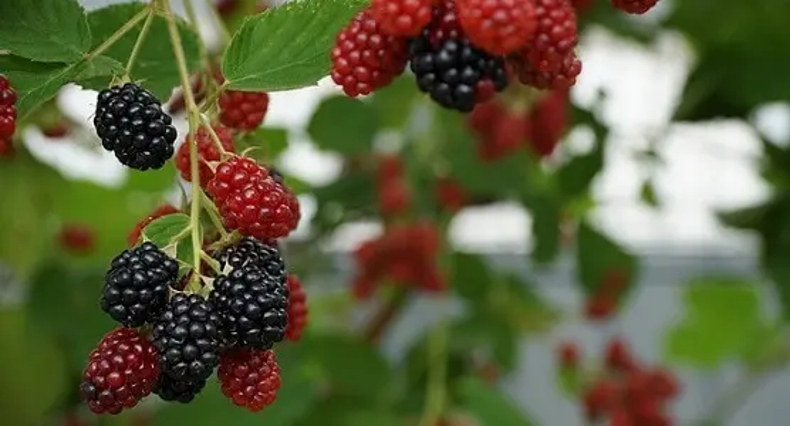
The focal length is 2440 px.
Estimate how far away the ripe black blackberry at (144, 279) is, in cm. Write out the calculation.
Edge pixels: (157, 245), (118, 323)
Actual size ≈ 2.3 cm
Apparent size = √((157 - 118)² + (323 - 245)²) = 87 px
Distance = focal length × actual size / apparent size = 2440 × 2.3 / 87 = 64.5 cm
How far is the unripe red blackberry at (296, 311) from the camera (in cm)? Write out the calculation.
Edge pixels: (295, 276), (293, 340)
Actual size ≈ 1.9 cm
Apparent size = √((295 - 293)² + (340 - 276)²) = 64 px
Distance = focal length × actual size / apparent size = 2440 × 1.9 / 64 = 72.4 cm
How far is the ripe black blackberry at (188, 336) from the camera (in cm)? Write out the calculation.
Edge pixels: (189, 293), (189, 380)
Actual size ≈ 2.3 cm
Apparent size = 380 - 293 = 87 px
Distance = focal length × actual size / apparent size = 2440 × 2.3 / 87 = 64.5 cm
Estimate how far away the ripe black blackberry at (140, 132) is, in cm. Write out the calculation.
Edge pixels: (135, 82), (135, 169)
Actual size ≈ 2.4 cm
Apparent size = 169 - 82 = 87 px
Distance = focal length × actual size / apparent size = 2440 × 2.4 / 87 = 67.3 cm
